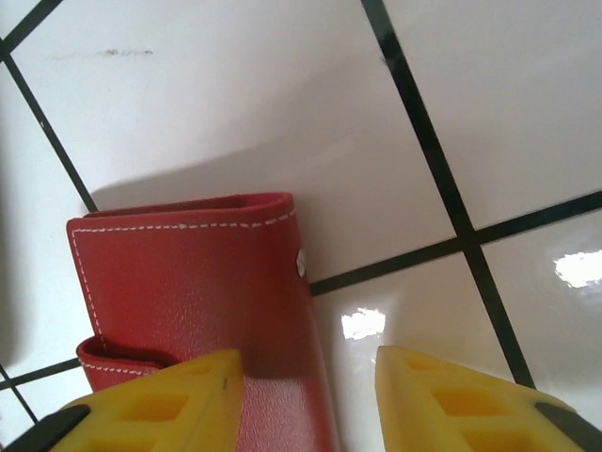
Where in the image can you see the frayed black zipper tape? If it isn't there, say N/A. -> N/A
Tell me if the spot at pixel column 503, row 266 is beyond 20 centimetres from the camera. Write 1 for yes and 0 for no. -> 0
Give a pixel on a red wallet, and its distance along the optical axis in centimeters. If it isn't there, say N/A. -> column 198, row 292, 9.4 centimetres
